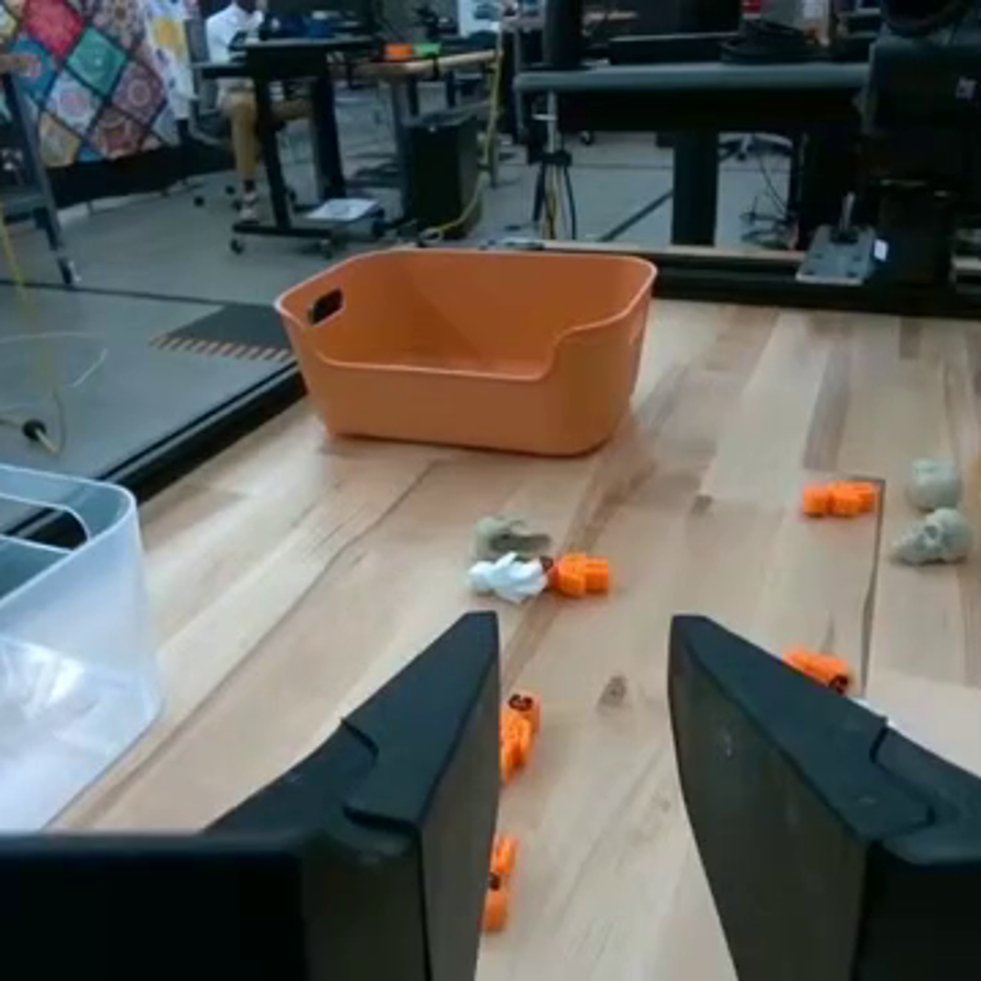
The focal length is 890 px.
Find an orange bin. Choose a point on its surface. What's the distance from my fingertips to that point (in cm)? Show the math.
Where the fingertips would meet: at (588, 652), depth ~ 11.0 cm
Orange bin: at (519, 344), depth ~ 58.7 cm
Forward = object depth - fingertip depth = 58.7 - 11.0 = 47.7 cm
Right of the fingertips ~ -0.2 cm
Down from the fingertips ~ -12.1 cm
Distance = sqrt(forward**2 + right**2 + down**2) = sqrt(47.7**2 + (-0.2)**2 + (-12.1)**2) = 49.2 cm
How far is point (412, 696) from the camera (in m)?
0.08
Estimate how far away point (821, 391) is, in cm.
54.6
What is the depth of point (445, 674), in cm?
8.6
